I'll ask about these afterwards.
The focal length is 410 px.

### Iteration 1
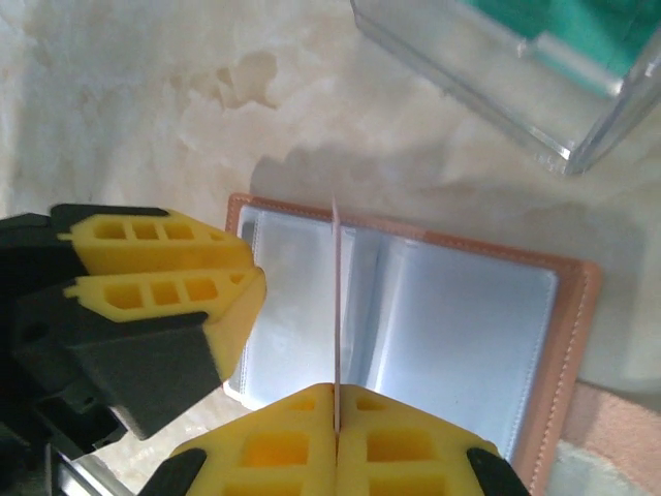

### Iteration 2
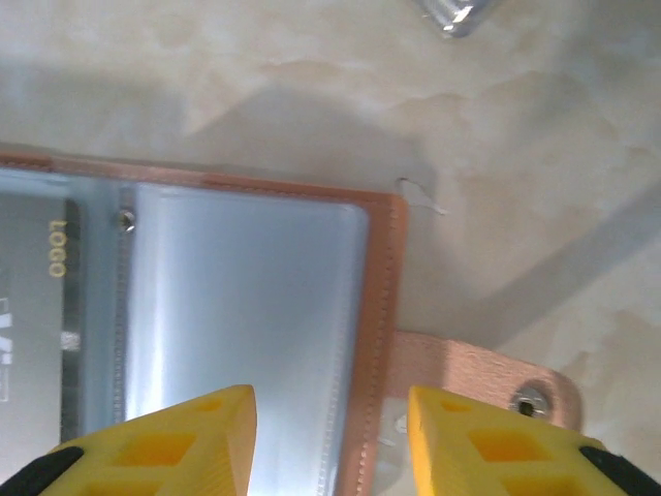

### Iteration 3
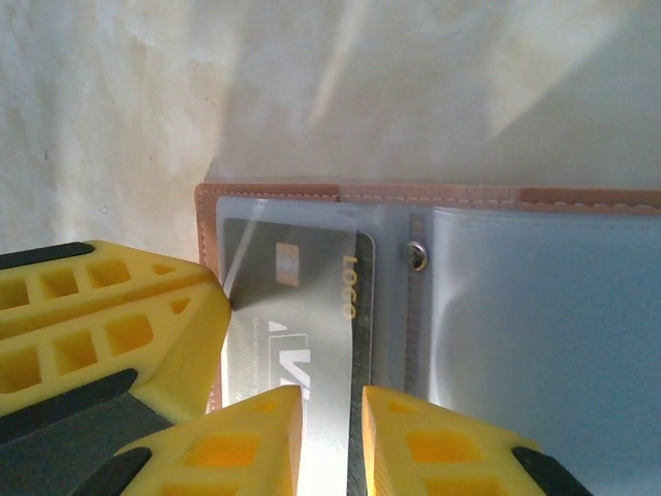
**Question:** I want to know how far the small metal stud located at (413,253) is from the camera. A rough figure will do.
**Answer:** Depth: 92 millimeters.

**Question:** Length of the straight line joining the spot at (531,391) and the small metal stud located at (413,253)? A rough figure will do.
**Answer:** My estimate is 37 millimeters.

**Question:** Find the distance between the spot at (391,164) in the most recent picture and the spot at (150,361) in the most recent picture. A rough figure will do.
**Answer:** 72 millimeters or so.

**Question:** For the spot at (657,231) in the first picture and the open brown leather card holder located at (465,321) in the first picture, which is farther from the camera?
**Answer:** The open brown leather card holder located at (465,321) in the first picture, it's more distant.

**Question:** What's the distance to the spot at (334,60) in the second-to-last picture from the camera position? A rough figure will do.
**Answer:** Estimated at 114 millimeters.

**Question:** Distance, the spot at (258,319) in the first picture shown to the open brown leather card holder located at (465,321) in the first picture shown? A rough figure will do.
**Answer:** Looks like 100 millimeters.

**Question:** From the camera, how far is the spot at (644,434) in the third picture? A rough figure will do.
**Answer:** Depth: 71 millimeters.

